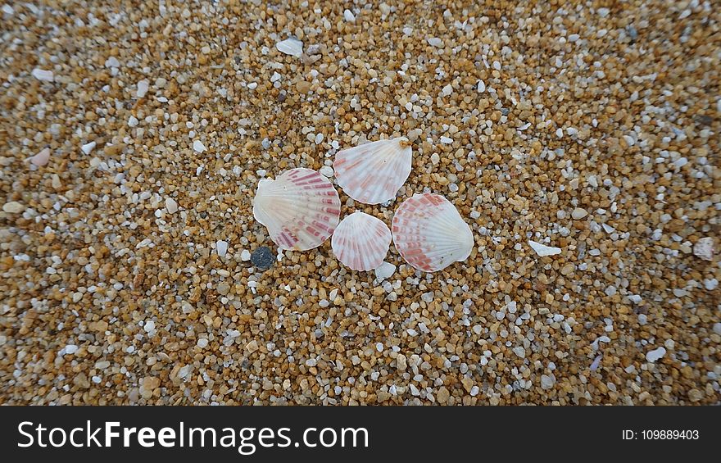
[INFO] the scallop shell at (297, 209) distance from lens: 0.193 meters
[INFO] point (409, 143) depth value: 0.197 meters
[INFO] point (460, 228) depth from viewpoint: 0.190 meters
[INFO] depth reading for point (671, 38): 0.205 meters
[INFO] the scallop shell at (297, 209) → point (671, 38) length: 0.152 meters
